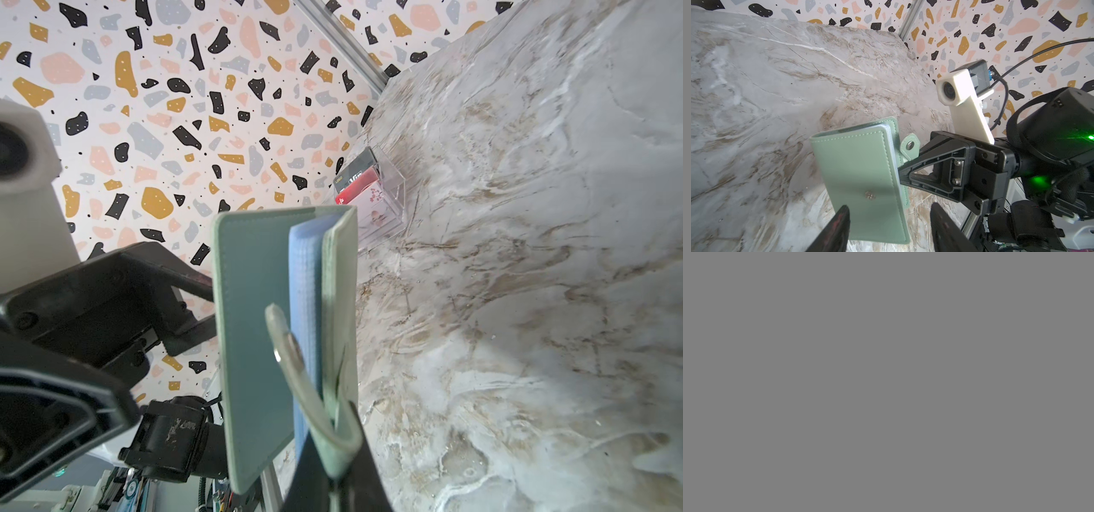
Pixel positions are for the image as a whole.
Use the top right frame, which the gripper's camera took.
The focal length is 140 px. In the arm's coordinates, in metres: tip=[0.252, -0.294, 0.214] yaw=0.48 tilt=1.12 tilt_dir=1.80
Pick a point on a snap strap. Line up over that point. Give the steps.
Snap strap: pixel (909, 145)
Where the gripper would land: (860, 222)
Gap right in the picture ≈ 0.029 m
Gap up in the picture ≈ 0.059 m
Picture right, in the arm's axes = (cos(yaw), sin(yaw)) = (cos(0.48), sin(0.48)) = (0.887, 0.462)
Picture up, in the arm's axes = (-sin(yaw), cos(yaw)) = (-0.462, 0.887)
Move = gap right × picture right + gap up × picture up = 0.029 × (0.887, 0.462) + 0.059 × (-0.462, 0.887) = (-0.002, 0.066) m
Target = tip + move = (0.252, -0.294) + (-0.002, 0.066) = (0.250, -0.228) m
Distance to move = √((-0.002)² + 0.066²) = 0.066 m
Lined up before moving (within 0.02 m)? 0.066 ≥ 0.02, so no
